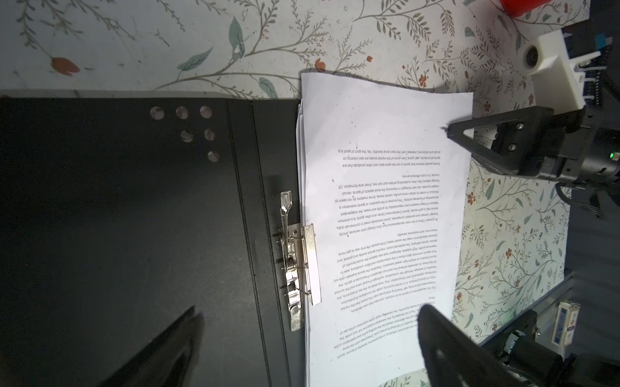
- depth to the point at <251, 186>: 18 cm
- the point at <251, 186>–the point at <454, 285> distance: 32 cm
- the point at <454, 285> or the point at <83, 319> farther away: the point at <454, 285>
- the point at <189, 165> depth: 16 cm
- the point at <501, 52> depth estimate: 32 cm
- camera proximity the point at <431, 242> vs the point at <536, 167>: the point at <536, 167>
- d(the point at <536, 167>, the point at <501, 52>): 20 cm
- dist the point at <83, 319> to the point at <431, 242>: 34 cm
